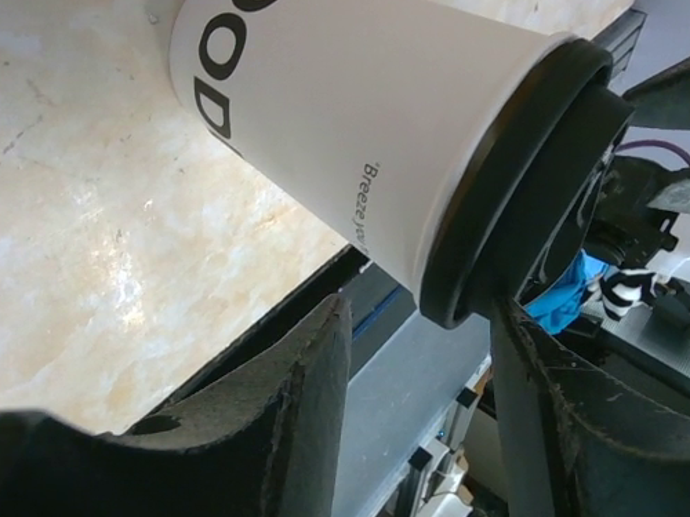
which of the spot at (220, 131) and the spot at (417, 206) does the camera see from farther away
the spot at (220, 131)
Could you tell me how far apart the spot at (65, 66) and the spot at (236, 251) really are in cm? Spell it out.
twelve centimetres
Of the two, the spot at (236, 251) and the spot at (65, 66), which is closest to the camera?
the spot at (65, 66)
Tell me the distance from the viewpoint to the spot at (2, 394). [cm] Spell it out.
twenty-two centimetres
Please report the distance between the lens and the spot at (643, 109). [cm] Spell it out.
eighteen centimetres
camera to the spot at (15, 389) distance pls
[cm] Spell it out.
twenty-two centimetres
